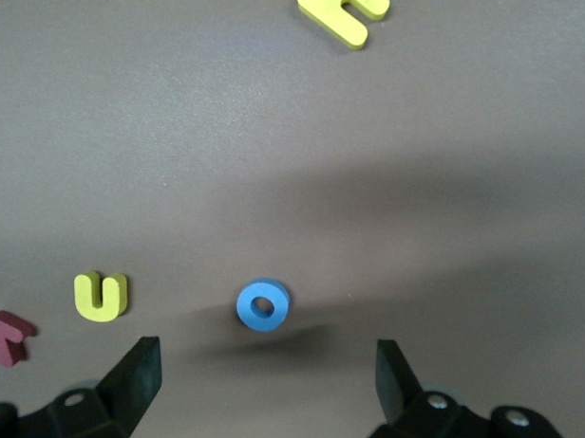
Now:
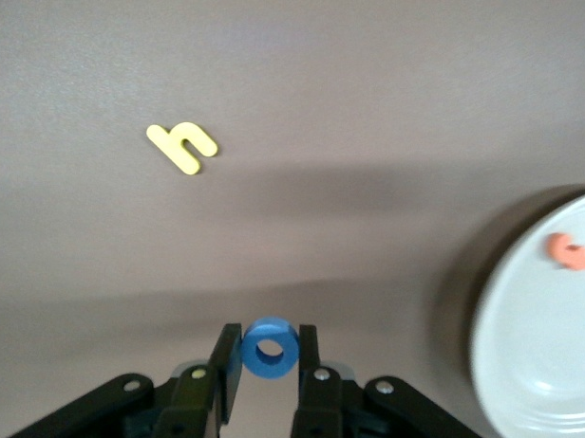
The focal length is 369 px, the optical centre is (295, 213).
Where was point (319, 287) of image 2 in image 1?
[548, 186]
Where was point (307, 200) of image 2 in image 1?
[518, 60]
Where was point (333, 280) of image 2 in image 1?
[569, 172]
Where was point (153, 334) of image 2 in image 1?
[326, 278]
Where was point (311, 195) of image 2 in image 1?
[525, 51]
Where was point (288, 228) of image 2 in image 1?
[495, 106]
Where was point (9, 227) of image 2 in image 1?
[146, 160]
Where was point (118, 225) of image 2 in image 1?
[269, 137]
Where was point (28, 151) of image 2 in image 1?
[157, 61]
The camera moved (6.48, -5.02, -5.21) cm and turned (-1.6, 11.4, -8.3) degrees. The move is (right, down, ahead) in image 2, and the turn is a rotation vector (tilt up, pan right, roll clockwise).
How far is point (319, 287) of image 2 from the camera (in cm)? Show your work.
In image 1: (548, 186)
Lens distortion: small
Corrected for the turn = (548, 186) rotated by (1.6, -11.4, 8.3) degrees = (454, 207)
Parallax in x = 454 - 319 = 135 px
Pixels from centre = 454 - 295 = 159 px
Depth = (focal length * move right - pixels from centre * move ahead) / parallax = (369 * 6.48 - 159 * (-5.21)) / 135 = (2391.12 - (-828.39)) / 135 = 3219.51 / 135 = 23.8 cm
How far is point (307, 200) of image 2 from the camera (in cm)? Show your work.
In image 1: (518, 60)
Lens distortion: small
Corrected for the turn = (518, 60) rotated by (1.6, -11.4, 8.3) degrees = (447, 89)
Parallax in x = 447 - 307 = 140 px
Pixels from centre = 447 - 295 = 152 px
Depth = (focal length * move right - pixels from centre * move ahead) / parallax = (369 * 6.48 - 152 * (-5.21)) / 140 = (2391.12 - (-791.92)) / 140 = 3183.04 / 140 = 22.7 cm
